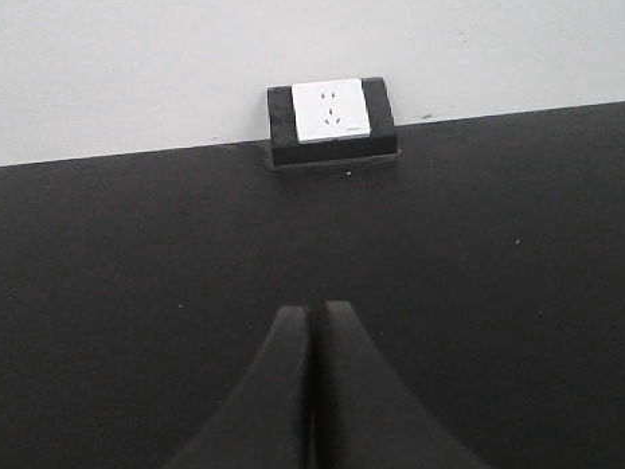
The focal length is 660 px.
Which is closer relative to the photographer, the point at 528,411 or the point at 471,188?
the point at 528,411

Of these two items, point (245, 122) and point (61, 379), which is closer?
point (61, 379)

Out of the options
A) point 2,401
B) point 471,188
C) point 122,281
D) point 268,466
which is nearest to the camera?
point 268,466

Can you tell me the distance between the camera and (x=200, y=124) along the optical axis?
82.4 centimetres

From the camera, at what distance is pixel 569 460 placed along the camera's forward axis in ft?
1.270

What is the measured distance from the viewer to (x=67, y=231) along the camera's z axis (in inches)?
26.31

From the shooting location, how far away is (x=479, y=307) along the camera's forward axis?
0.512m

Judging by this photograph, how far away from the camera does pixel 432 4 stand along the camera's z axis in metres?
0.772

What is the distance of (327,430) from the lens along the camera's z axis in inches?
3.94

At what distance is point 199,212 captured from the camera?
680 millimetres

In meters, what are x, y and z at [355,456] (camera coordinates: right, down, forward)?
(0.005, 0.024, 0.073)

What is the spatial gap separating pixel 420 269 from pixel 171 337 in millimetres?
209

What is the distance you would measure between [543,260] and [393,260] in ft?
0.410

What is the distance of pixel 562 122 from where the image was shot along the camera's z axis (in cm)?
81.2

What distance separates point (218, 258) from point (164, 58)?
0.305 m

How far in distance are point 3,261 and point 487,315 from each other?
0.442 meters

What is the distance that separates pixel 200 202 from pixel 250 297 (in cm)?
18.9

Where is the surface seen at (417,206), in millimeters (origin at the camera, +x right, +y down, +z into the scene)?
(104, -28, 657)

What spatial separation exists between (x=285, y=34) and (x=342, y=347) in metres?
0.724

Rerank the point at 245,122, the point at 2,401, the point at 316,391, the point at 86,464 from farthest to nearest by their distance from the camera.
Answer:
the point at 245,122 > the point at 2,401 > the point at 86,464 > the point at 316,391

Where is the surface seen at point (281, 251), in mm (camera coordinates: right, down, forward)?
(-28, 16, 602)

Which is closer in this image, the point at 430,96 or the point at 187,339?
the point at 187,339

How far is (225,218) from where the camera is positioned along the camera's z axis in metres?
0.667
